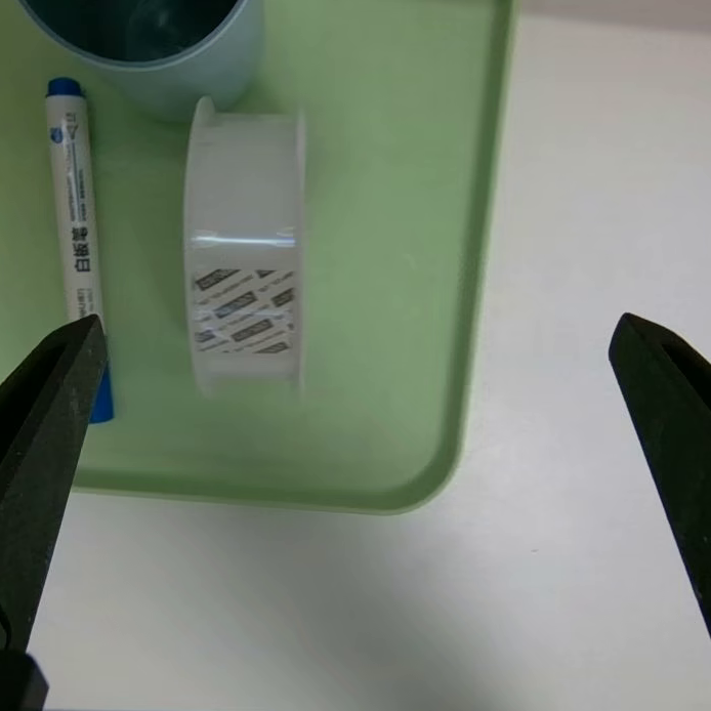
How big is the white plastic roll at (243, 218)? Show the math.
Actual span ≈ 8.6 cm
Edges: (243, 115), (243, 377)
Span in pixels = 377 - 115 = 262 px
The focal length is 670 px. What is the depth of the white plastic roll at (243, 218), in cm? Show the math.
Distance = focal length × actual span / span in pixels = 670 × 8.6 / 262 = 22.0 cm
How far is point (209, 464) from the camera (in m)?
0.310
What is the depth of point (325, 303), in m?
0.300
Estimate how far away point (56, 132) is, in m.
0.271
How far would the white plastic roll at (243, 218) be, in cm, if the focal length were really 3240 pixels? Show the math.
Distance = focal length × actual span / span in pixels = 3240 × 8.6 / 262 = 106.4 cm
